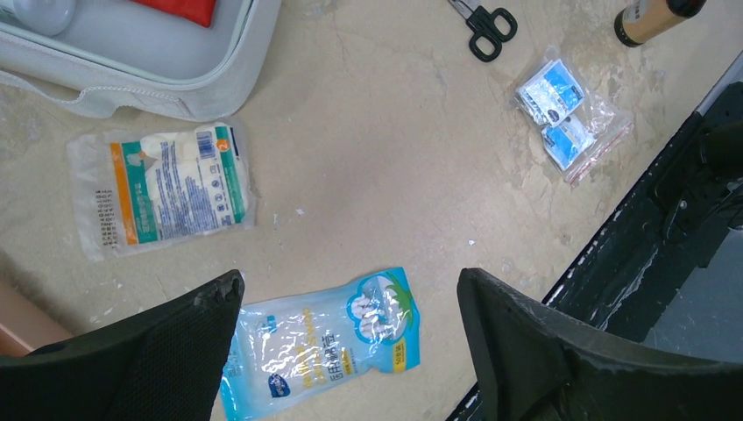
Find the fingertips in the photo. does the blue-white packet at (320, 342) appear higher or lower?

Lower

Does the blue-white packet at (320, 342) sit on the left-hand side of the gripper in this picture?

Yes

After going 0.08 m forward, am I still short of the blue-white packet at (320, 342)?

No

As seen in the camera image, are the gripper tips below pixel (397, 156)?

Yes

